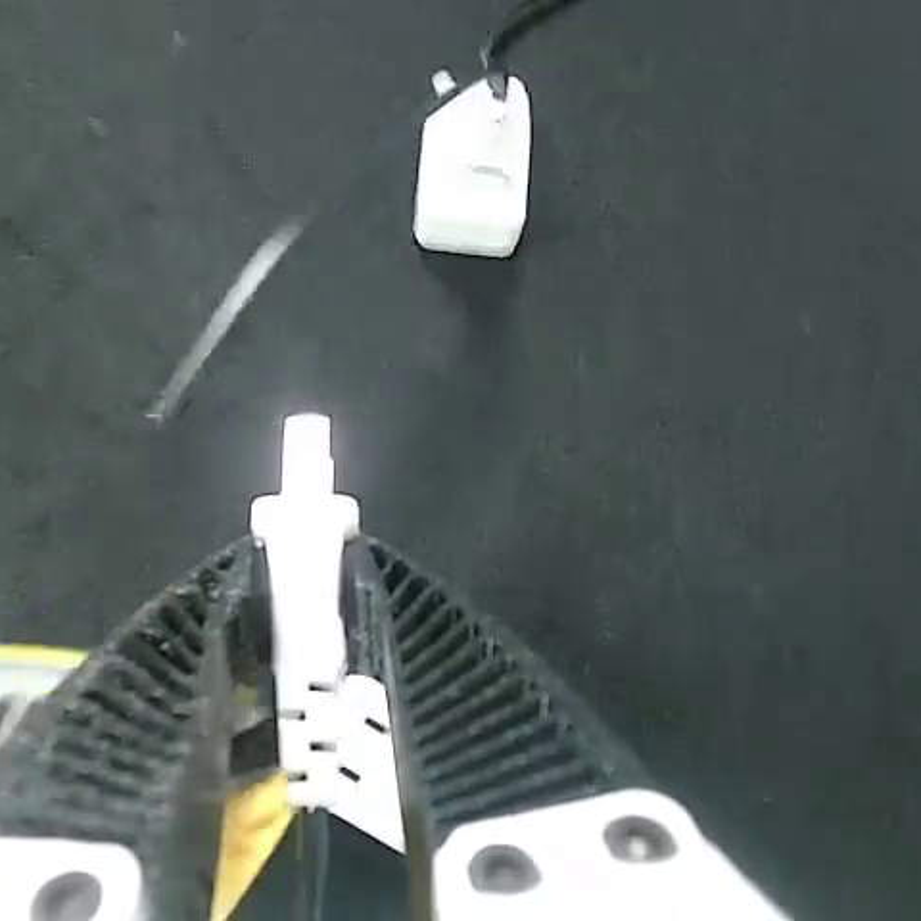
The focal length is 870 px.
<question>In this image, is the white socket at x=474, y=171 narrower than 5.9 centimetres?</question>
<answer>yes</answer>
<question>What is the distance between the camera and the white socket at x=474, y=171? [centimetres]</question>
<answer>22.6 centimetres</answer>
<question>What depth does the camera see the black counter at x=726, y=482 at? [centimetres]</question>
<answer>23.7 centimetres</answer>
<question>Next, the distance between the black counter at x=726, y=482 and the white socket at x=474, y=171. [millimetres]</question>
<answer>107 millimetres</answer>
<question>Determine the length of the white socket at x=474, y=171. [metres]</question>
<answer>0.048 metres</answer>
